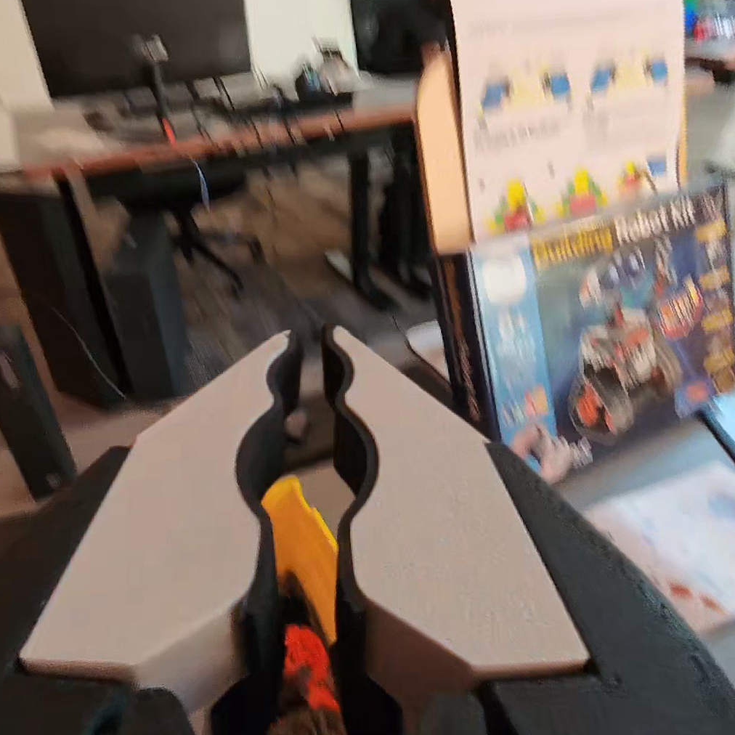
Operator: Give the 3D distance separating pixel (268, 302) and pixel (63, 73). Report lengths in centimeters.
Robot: Looks like 111.7 cm.
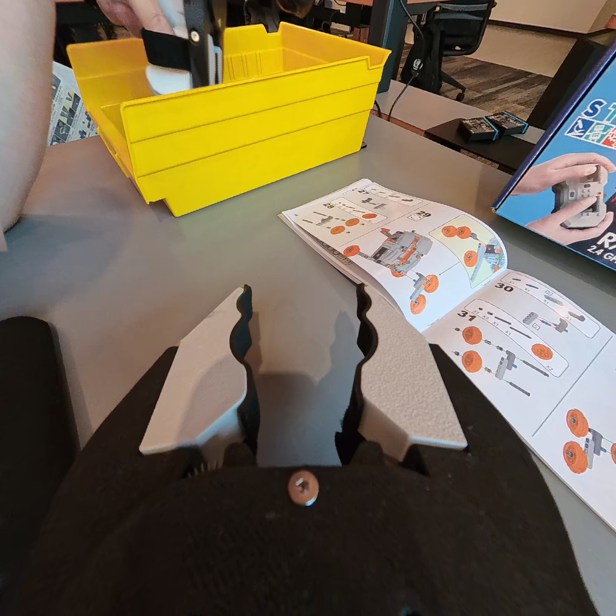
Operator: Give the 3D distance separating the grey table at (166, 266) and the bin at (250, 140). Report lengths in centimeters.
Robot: Looks like 14.9 cm.
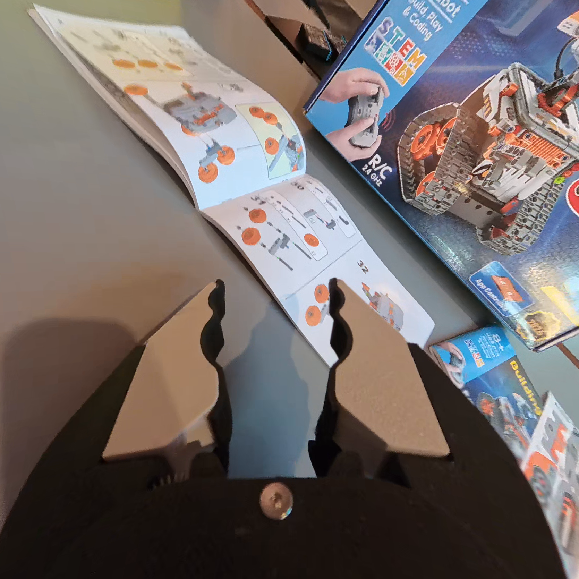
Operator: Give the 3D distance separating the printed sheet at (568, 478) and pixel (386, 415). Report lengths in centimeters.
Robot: Looks like 30.5 cm.
